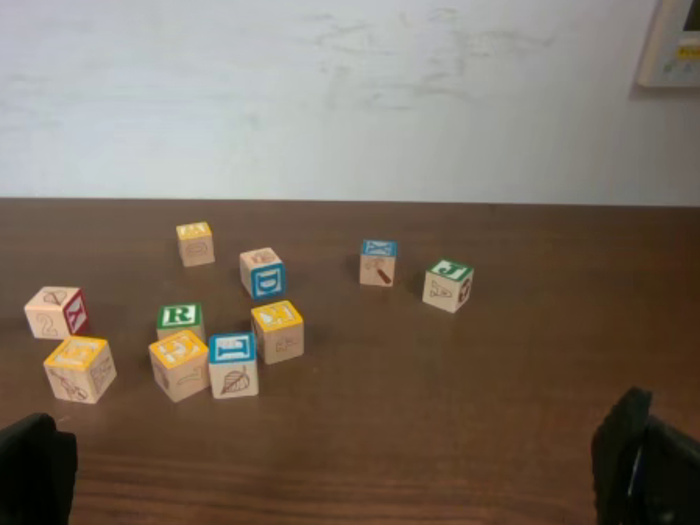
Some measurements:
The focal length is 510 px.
Relative to the camera, point [281, 267] sits at a depth of 17.4 inches.
Relative to the camera, point [652, 271] sits at a depth of 20.2 inches.
Relative to the camera, point [58, 215] sits at a depth of 22.7 inches.
Relative to the camera, point [78, 14] sits at a depth of 20.7 inches.
